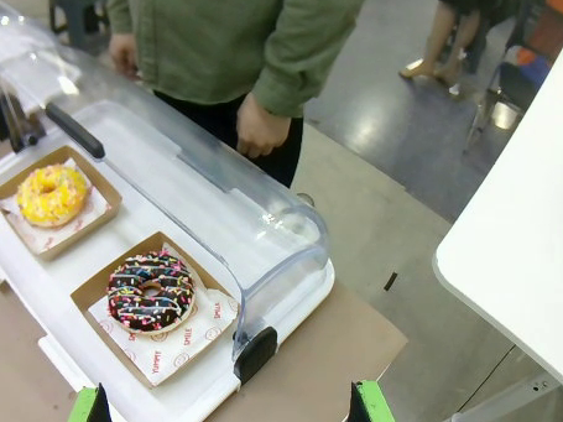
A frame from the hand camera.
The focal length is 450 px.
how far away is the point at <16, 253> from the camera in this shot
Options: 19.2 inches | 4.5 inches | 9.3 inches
19.2 inches
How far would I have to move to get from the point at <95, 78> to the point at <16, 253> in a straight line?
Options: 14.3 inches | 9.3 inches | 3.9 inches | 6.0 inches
9.3 inches
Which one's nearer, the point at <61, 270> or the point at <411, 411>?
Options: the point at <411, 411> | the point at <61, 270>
the point at <61, 270>
